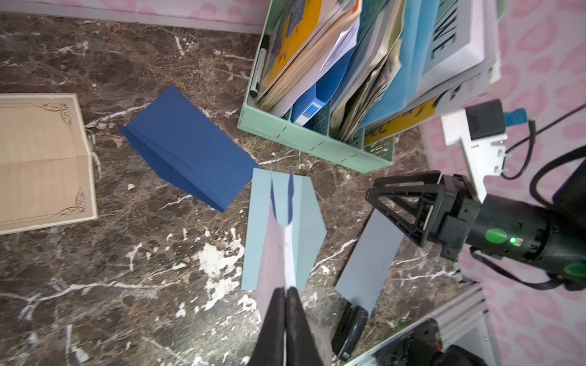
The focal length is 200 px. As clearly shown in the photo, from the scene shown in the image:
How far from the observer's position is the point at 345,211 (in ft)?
1.595

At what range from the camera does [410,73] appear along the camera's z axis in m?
0.264

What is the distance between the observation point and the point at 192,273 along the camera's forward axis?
0.360m

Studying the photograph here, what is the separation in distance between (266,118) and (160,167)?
205mm

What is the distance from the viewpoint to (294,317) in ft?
0.242

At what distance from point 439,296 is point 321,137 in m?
0.539

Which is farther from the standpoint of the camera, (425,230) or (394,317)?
(394,317)

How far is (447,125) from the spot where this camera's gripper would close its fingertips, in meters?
0.222

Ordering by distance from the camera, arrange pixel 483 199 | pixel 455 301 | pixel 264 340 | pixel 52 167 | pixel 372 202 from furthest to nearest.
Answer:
pixel 455 301, pixel 52 167, pixel 372 202, pixel 483 199, pixel 264 340

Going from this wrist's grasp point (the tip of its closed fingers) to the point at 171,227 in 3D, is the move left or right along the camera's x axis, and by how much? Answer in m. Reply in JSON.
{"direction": "left", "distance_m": 0.201}

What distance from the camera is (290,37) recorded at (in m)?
0.330

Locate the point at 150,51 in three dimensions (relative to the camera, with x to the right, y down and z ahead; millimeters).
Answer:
(-256, -233, 387)

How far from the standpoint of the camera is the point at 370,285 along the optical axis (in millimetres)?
480

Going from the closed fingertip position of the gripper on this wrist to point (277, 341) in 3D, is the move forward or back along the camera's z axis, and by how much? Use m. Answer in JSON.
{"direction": "back", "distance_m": 0.032}

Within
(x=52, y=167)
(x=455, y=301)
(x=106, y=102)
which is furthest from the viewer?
(x=455, y=301)

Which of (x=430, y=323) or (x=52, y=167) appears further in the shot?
(x=430, y=323)

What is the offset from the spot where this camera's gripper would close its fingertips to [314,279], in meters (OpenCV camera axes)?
(0.060, 0.144, 0.341)

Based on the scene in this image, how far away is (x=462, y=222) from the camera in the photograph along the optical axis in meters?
0.201

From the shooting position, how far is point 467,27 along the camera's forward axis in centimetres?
27.3

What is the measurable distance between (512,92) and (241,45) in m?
0.658

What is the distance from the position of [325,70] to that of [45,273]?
0.473 meters

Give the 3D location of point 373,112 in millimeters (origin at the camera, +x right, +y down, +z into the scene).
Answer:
(137, -105, 324)

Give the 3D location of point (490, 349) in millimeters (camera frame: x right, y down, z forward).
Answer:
(591, 450, 589)

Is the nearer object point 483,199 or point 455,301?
point 483,199

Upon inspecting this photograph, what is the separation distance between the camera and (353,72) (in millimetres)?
320

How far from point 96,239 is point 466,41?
597mm

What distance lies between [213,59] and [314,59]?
9.98 inches
